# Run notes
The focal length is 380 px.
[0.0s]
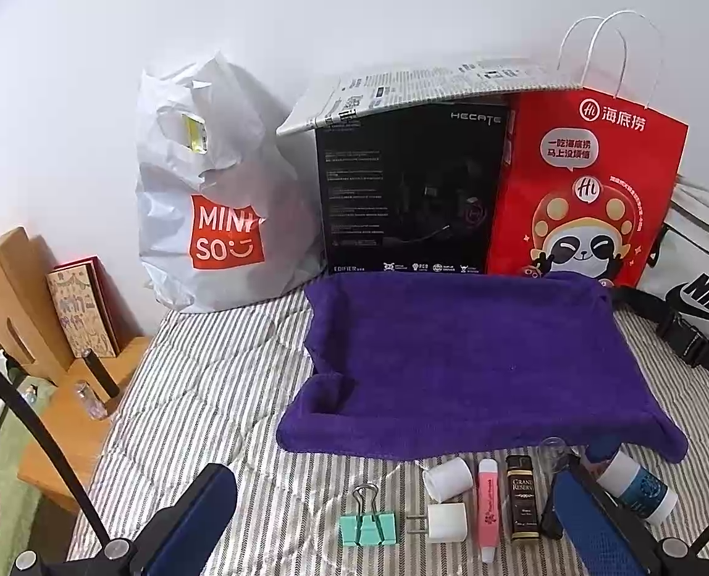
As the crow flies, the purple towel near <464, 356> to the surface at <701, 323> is 0.361 m.
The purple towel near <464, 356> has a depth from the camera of 0.379 m.
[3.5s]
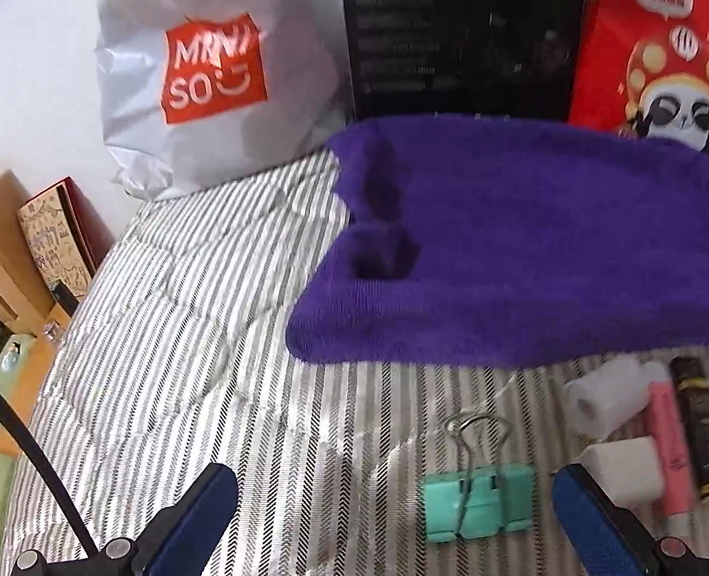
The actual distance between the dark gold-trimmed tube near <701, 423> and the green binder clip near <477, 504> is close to 0.122 m.
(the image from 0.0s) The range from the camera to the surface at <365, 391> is 0.353 m.
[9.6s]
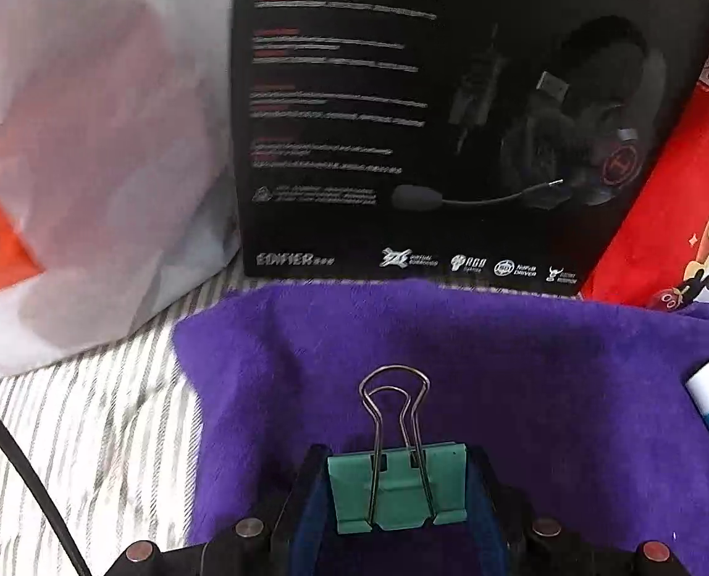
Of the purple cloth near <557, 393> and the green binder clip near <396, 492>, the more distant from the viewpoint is the purple cloth.
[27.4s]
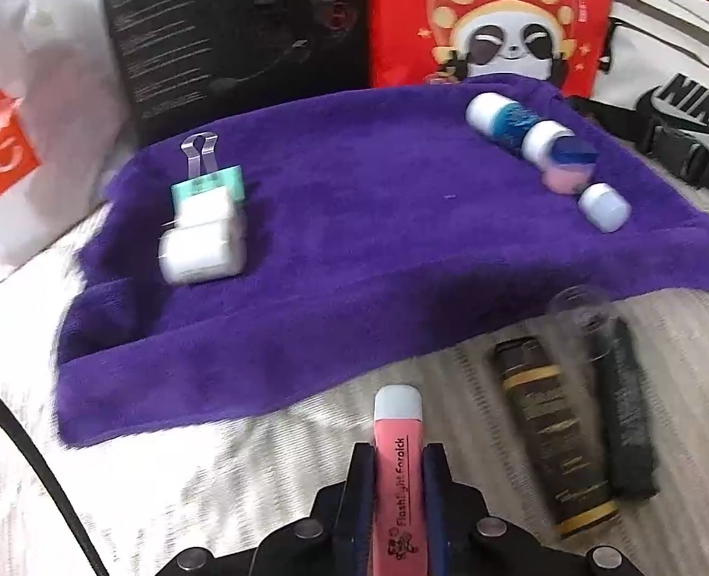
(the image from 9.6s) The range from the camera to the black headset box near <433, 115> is 0.144 m.
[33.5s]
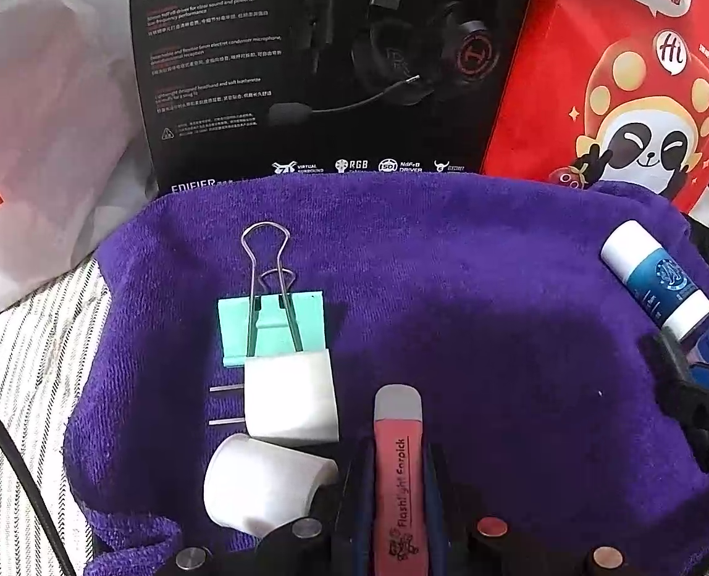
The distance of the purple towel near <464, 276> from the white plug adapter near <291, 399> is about 0.113 m.
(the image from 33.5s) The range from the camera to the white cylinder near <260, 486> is 0.089 m.
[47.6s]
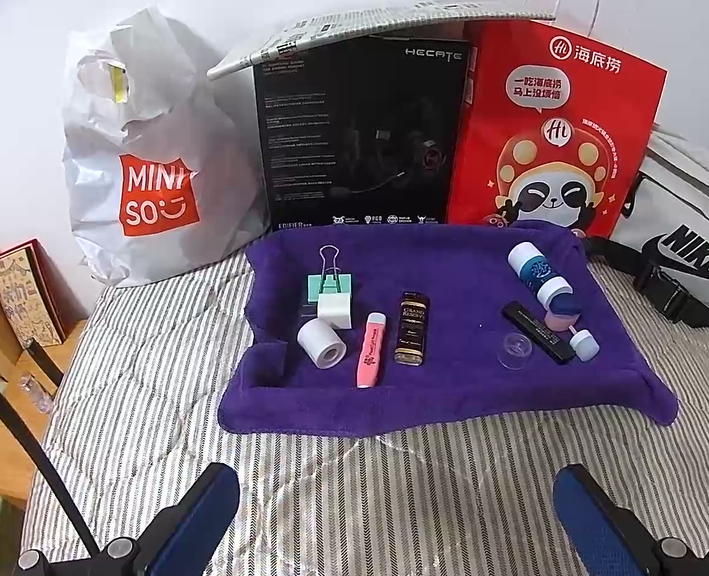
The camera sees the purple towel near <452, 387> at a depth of 0.251 m.
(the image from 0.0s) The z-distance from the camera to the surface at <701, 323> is 0.359 m.
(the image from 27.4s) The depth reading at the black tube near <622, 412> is 0.109 m.
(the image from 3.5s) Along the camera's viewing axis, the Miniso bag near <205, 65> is 0.236 m out.
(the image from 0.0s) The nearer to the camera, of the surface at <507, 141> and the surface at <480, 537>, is the surface at <480, 537>.
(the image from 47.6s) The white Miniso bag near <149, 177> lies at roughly 0.317 m from the camera.
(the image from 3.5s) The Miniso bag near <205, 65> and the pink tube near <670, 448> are 0.365 m apart.
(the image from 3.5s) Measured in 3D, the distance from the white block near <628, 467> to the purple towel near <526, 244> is 0.149 m.
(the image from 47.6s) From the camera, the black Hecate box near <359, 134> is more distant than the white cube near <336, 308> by 0.055 m.
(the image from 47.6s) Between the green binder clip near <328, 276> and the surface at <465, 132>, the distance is 0.207 m.
